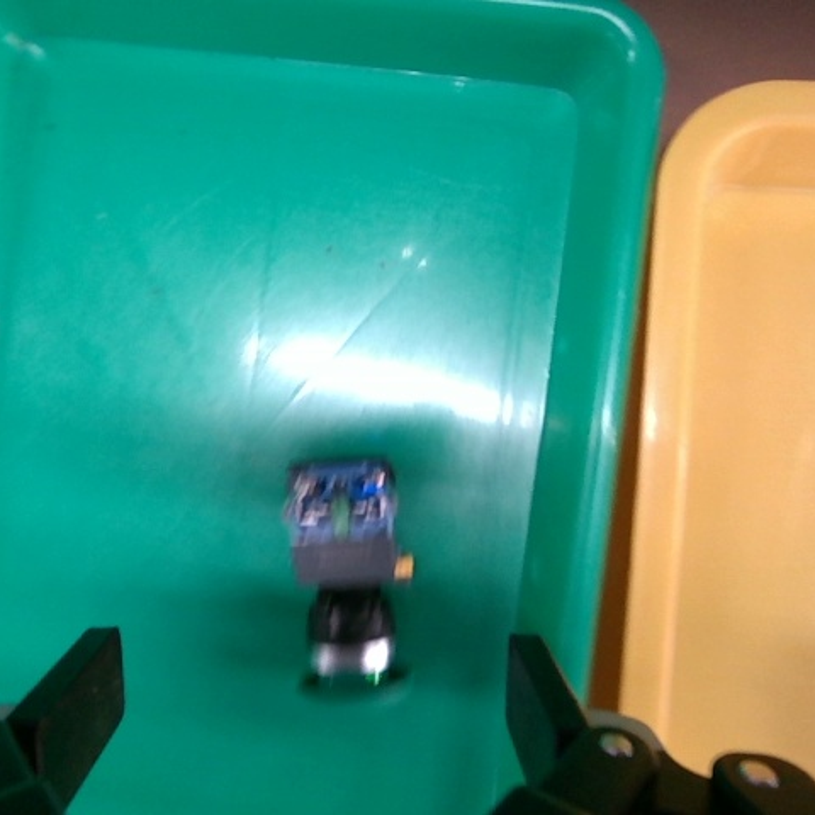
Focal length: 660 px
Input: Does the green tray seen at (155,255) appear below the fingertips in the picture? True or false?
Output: False.
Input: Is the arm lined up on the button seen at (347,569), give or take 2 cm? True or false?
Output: True.
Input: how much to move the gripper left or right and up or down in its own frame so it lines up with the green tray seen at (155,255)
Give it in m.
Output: left by 0.066; up by 0.107
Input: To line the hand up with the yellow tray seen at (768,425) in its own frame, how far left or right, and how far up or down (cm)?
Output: right by 15.5; up by 4.6
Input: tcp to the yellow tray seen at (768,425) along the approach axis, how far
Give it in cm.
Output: 7.2
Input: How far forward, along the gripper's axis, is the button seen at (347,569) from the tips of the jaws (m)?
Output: 0.047
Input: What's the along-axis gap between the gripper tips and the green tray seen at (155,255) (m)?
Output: 0.092
